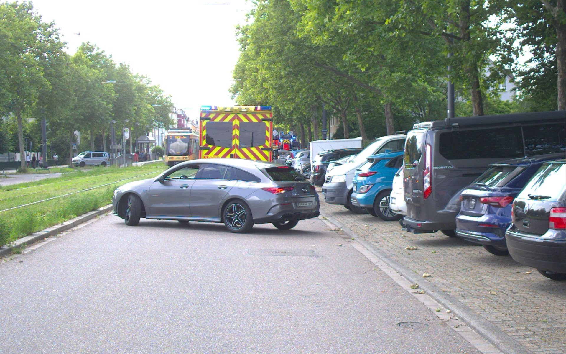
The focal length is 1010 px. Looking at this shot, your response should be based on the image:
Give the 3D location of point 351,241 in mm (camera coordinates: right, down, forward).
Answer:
(1280, 1224, 18301)

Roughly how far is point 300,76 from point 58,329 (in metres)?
53.9

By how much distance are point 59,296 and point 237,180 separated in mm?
9201

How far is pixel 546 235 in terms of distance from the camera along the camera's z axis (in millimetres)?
10442

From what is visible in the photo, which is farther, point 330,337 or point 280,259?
point 280,259

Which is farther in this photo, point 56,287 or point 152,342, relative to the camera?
point 56,287

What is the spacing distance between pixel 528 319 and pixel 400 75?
4259 cm

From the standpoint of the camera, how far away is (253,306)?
10160mm

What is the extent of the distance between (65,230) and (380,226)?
6.56 meters

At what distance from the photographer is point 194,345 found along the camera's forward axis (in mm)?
8243

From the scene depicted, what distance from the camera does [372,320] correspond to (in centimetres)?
951

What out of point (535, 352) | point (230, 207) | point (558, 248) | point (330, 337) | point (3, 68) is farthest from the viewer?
point (3, 68)

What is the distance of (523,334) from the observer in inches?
338

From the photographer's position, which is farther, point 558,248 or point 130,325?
point 558,248

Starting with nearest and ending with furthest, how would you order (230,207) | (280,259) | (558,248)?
(558,248), (280,259), (230,207)

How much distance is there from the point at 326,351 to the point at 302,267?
5832 millimetres

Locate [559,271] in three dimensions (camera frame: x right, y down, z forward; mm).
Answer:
(2864, 999, 10376)

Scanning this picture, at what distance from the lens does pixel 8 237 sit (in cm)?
1472

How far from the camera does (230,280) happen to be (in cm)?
1226

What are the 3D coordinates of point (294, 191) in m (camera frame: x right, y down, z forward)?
(0.26, 0.35, 19.37)

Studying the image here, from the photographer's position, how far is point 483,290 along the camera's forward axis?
37.3ft

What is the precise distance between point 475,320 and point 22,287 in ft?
16.8

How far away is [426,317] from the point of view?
9738 millimetres
